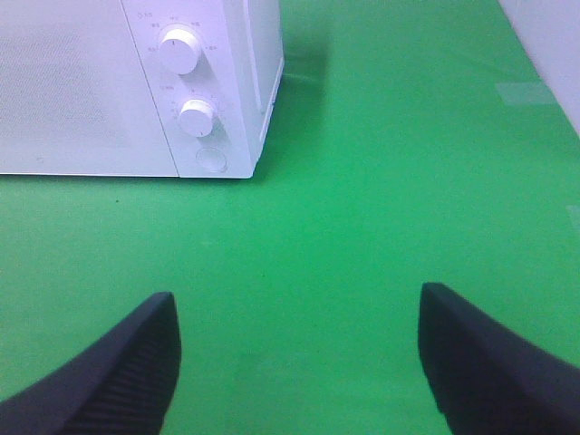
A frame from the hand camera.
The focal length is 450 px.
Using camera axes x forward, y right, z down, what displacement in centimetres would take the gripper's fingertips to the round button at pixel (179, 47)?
(29.2, -10.0, -17.0)
